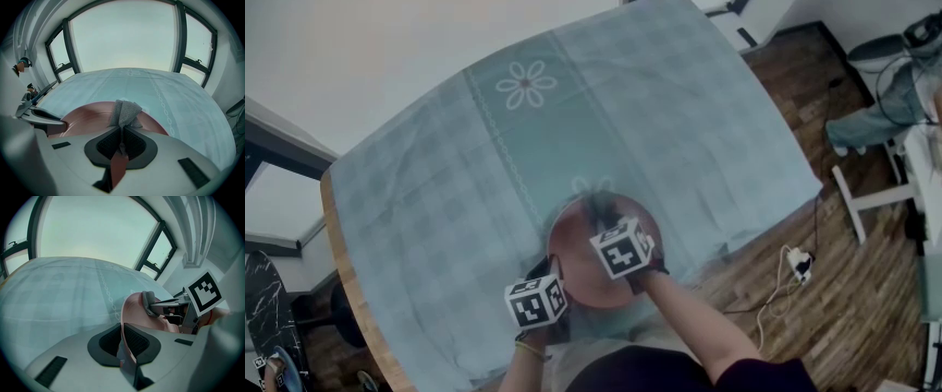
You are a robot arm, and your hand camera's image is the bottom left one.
The distance from the camera to the surface at column 152, row 291 comes out to 379 mm.
Between the surface at column 90, row 298 and the cloth at column 148, row 301, the distance is 185 mm.
The distance separating the surface at column 100, row 309 and the surface at column 167, row 264 is roughly 1909 mm.
Measured point to point, the surface at column 133, row 248 and the surface at column 77, row 307 are 1091 mm apart.
